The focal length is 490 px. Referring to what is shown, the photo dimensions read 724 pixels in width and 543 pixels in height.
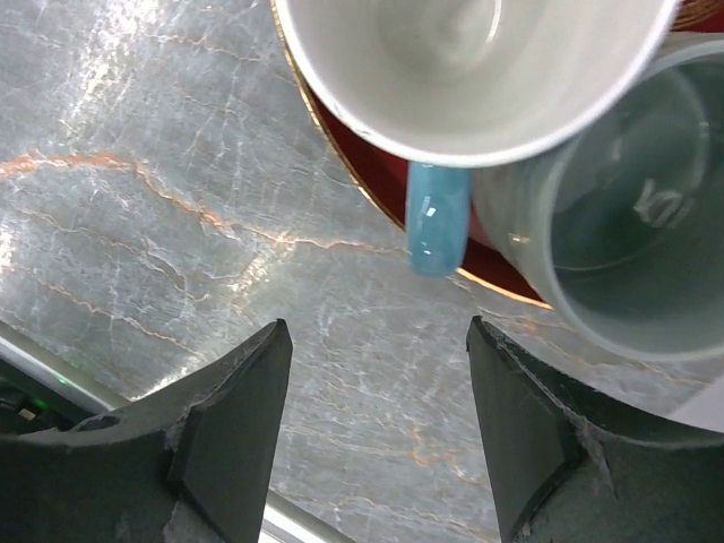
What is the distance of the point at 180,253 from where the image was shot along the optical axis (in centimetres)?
23.8

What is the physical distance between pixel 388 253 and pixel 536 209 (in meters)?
0.109

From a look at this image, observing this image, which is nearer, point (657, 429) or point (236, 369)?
point (657, 429)

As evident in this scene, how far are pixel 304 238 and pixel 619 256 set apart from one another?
0.144 meters

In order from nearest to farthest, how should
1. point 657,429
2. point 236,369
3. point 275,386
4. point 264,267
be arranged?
point 657,429 → point 236,369 → point 275,386 → point 264,267

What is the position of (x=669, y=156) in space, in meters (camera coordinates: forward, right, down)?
(0.199, 0.129, -0.048)

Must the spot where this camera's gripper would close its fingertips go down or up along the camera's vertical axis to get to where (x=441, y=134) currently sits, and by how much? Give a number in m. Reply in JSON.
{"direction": "up", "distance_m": 0.049}

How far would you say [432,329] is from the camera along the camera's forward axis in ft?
0.812

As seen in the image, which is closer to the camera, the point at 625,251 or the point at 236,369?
the point at 236,369

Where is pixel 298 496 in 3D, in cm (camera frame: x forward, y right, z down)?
(29.5, -3.8, 13.5)

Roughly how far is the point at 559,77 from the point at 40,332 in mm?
268

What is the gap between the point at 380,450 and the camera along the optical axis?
0.279m

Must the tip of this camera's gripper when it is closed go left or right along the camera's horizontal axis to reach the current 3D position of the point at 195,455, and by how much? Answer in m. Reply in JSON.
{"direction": "left", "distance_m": 0.030}

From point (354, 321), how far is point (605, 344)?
0.126 meters

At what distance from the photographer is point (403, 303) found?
0.796 feet

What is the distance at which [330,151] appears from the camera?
0.215 meters

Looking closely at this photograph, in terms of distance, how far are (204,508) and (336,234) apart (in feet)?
0.530

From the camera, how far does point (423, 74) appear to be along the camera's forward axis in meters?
0.198

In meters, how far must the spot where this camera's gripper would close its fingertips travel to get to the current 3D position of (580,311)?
0.067

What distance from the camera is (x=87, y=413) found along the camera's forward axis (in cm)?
27.0

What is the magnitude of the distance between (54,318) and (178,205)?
9.4cm

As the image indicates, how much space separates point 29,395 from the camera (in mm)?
260

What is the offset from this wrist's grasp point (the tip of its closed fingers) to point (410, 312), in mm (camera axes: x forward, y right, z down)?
(95, 20, 3)

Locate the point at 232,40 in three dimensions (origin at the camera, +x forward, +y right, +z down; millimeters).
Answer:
(200, -52, -94)

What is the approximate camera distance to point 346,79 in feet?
0.350

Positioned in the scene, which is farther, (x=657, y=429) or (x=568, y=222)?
(x=568, y=222)

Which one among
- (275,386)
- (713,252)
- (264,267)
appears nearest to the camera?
(275,386)
